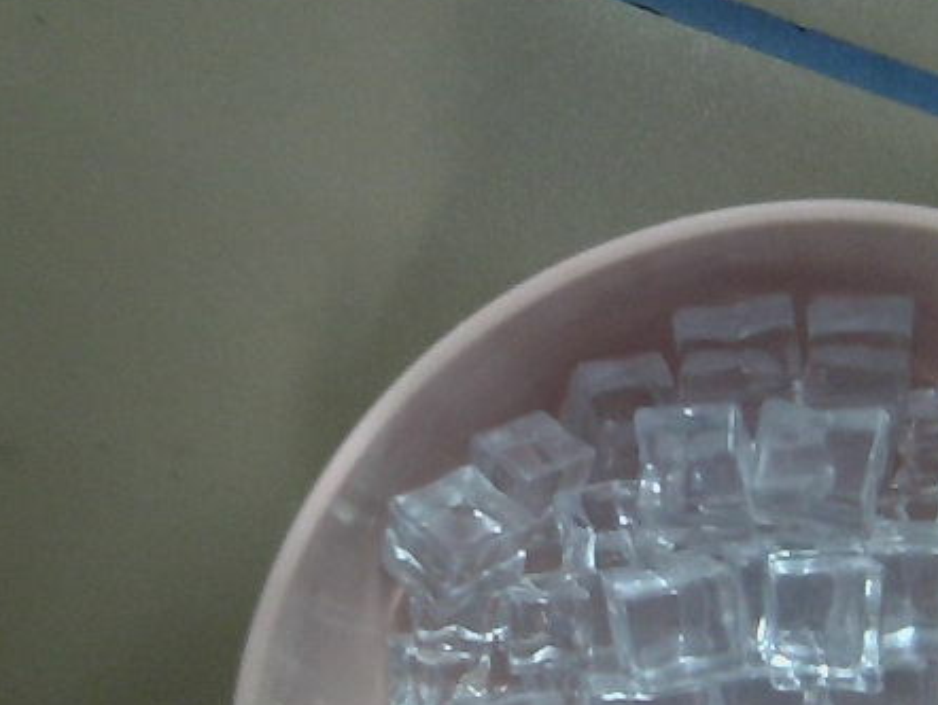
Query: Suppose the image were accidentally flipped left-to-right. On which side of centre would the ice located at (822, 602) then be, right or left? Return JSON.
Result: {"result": "left"}
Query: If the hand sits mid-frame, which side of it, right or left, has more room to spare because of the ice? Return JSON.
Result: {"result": "left"}
